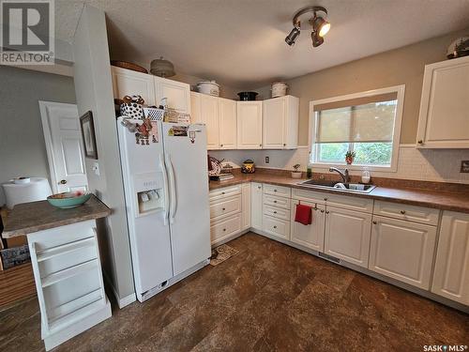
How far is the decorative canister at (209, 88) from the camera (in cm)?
280.9
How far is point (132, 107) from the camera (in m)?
1.629
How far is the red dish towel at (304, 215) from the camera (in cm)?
240.0
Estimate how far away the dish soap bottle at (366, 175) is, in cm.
242.6
